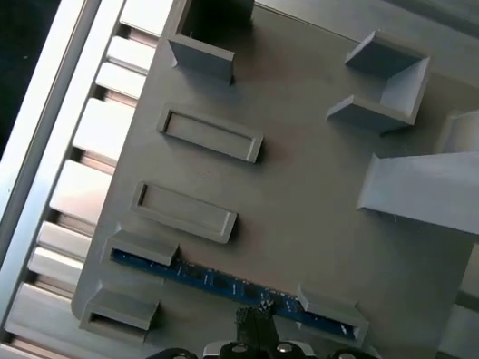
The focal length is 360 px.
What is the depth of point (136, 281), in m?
0.21
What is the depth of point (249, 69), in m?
0.21
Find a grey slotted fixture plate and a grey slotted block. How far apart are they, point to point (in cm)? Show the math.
Grey slotted fixture plate: pixel (301, 233), depth: about 21.1 cm
Grey slotted block: pixel (212, 12), depth: about 19.9 cm
Gap across the image: about 13.5 cm
Depth gap = 21.1 - 19.9 = 1.2 cm
Straight-line distance = sqrt(gap across the image^2 + depth gap^2) = sqrt(13.5^2 + 1.2^2) = 13.6 cm
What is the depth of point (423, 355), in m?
0.21
